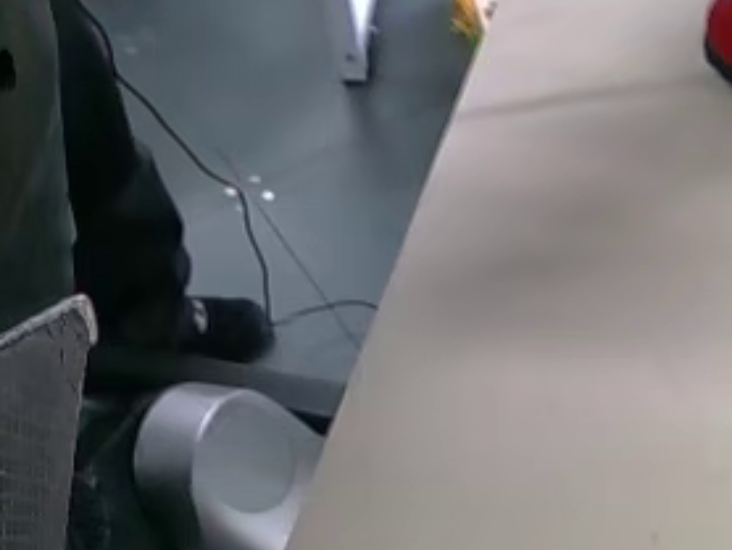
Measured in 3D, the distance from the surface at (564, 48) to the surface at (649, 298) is 0.161 m.
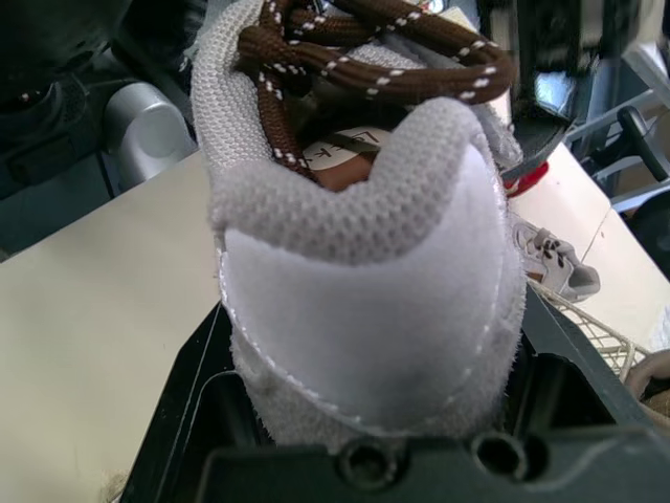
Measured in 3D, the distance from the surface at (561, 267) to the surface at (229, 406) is 0.462 m.
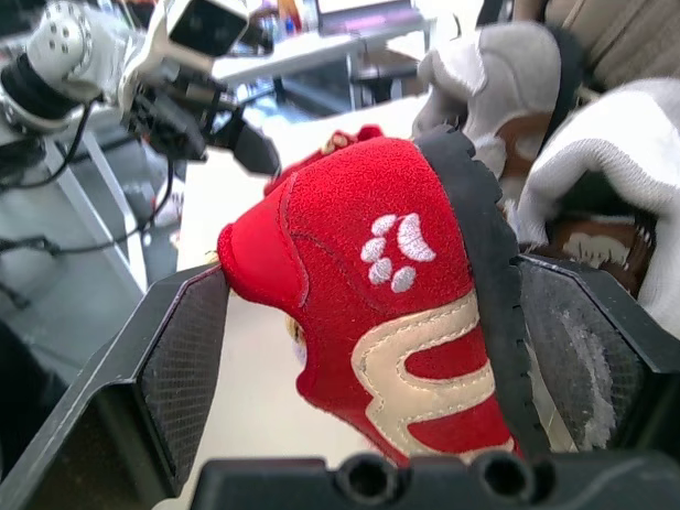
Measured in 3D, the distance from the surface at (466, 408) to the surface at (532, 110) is 0.140 m.
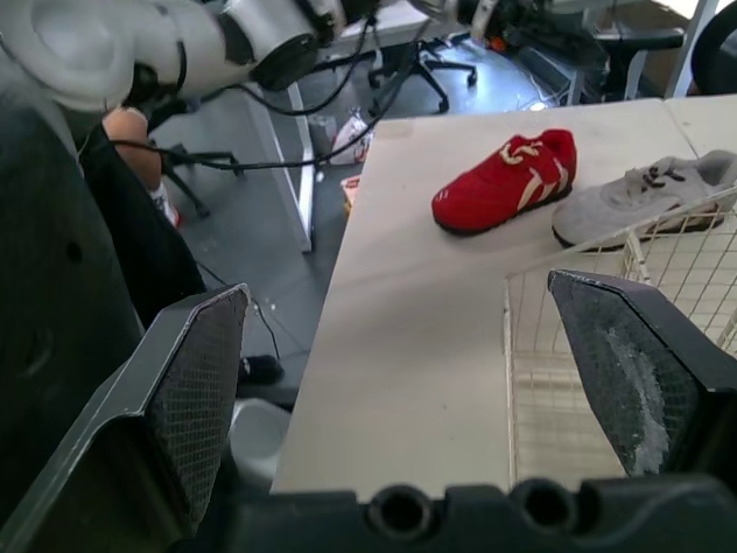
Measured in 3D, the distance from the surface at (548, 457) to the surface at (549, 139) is 0.318 m.
